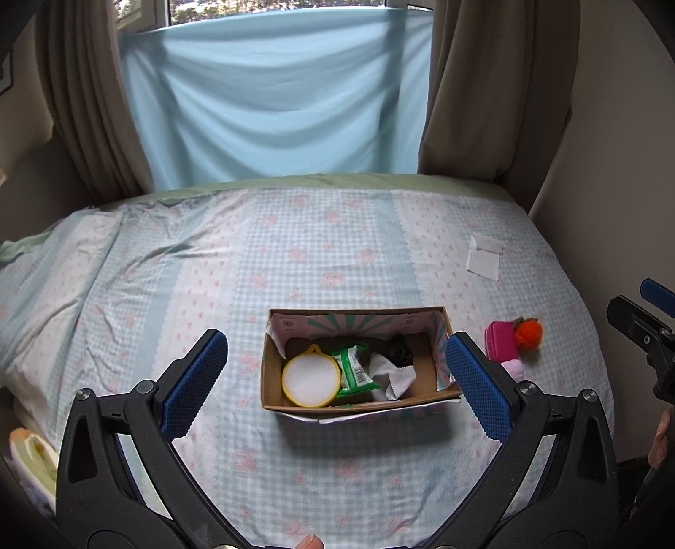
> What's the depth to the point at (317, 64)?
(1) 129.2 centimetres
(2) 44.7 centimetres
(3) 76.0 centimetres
(3) 76.0 centimetres
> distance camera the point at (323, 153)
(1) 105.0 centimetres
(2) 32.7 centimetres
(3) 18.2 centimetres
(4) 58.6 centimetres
(1) 105.0 centimetres
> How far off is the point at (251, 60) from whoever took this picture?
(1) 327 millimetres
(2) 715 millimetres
(2) 715 millimetres
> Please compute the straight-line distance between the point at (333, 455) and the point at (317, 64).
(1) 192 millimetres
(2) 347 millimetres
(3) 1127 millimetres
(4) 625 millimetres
(3) 1127 millimetres
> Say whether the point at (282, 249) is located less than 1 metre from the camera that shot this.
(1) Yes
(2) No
(1) Yes
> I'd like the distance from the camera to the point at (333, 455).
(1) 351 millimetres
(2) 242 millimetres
(1) 351 millimetres
